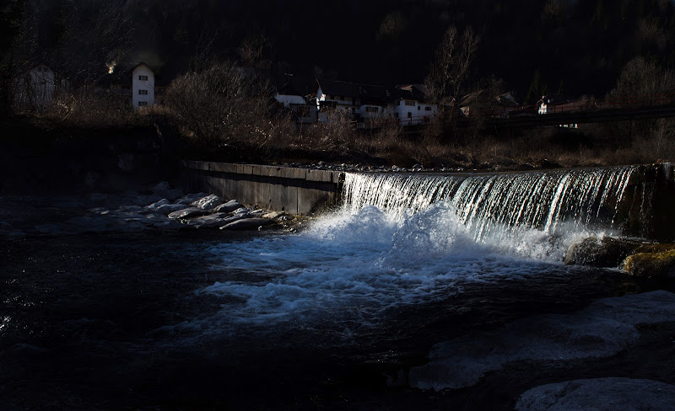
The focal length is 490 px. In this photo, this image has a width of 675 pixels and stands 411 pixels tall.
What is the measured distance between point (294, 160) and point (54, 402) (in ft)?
55.5

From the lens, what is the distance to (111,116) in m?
19.8

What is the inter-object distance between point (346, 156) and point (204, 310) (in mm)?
16839

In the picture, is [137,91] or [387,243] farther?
[137,91]

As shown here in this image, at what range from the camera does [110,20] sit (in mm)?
35469

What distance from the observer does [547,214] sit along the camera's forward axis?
339 inches

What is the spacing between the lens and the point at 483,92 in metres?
52.4

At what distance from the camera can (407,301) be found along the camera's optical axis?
589 centimetres

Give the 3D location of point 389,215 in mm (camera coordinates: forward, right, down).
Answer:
(10430, 1103, 206)

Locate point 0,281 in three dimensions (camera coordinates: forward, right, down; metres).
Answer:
(6.80, -4.67, 1.06)

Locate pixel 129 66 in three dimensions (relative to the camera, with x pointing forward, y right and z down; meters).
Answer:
(59.56, -25.24, -16.94)

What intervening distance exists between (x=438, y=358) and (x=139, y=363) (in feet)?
8.50

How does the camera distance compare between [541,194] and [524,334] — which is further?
[541,194]

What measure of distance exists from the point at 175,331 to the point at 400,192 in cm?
645

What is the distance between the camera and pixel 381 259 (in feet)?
26.3

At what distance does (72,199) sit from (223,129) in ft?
20.0

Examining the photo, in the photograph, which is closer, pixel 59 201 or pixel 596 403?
pixel 596 403

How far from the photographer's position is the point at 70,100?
19938 mm

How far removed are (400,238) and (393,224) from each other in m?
1.50

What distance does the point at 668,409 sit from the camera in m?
3.13

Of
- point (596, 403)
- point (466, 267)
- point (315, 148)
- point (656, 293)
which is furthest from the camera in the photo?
point (315, 148)

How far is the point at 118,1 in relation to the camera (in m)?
40.6

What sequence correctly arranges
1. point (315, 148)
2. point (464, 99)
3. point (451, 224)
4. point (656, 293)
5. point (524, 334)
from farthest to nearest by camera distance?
point (464, 99) > point (315, 148) > point (451, 224) > point (656, 293) > point (524, 334)
